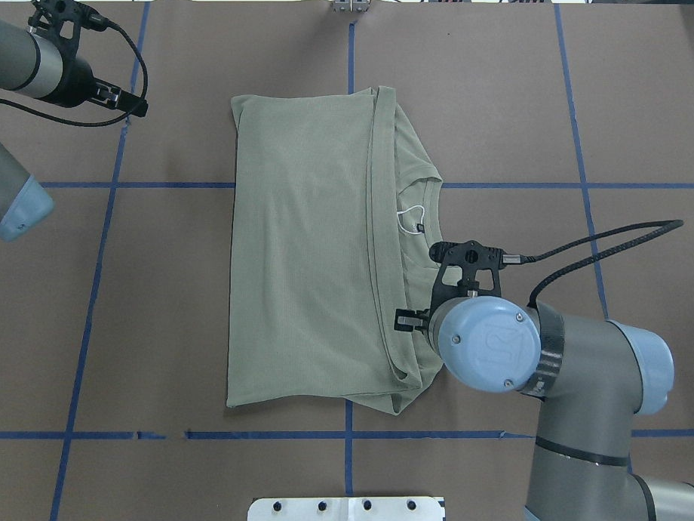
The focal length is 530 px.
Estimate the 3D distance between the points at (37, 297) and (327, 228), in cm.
46.6
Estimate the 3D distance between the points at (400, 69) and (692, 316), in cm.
64.7
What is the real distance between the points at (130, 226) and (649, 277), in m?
0.846
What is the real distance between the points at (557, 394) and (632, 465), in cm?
41.0
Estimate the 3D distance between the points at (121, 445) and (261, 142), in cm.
51.5
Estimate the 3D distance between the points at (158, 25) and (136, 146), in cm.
26.5
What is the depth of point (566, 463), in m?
0.431
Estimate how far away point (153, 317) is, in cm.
81.7
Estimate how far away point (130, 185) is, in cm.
89.6
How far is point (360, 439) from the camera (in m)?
0.755
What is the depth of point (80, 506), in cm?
71.7
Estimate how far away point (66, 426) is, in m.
0.759
